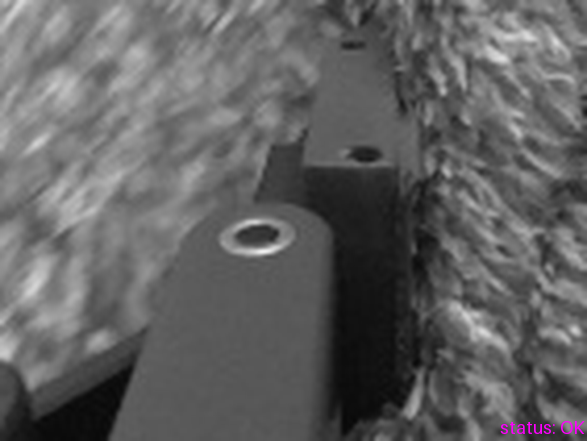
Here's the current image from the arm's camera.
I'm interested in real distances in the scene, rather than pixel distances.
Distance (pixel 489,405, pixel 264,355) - 0.03 m.
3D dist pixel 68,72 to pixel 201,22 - 0.02 m.
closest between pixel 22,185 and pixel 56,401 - Pixel 56,401.
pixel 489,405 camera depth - 0.08 m.
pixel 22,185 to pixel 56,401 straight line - 0.04 m.
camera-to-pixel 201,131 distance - 0.11 m.
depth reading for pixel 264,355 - 0.06 m.
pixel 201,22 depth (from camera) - 0.12 m.
